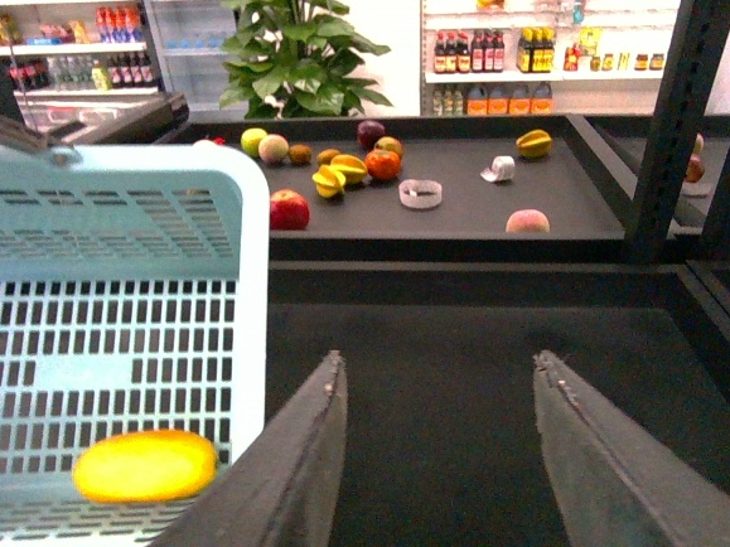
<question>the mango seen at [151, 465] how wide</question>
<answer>Edge to edge, the mango seen at [151, 465] spans 5.2 centimeters.</answer>
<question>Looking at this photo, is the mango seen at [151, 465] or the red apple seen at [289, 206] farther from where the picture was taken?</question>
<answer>Out of the mango seen at [151, 465] and the red apple seen at [289, 206], the one further from the camera is the red apple.</answer>
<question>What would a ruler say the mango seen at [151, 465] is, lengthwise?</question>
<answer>Physically, the mango seen at [151, 465] is about 10.8 centimeters in length.</answer>
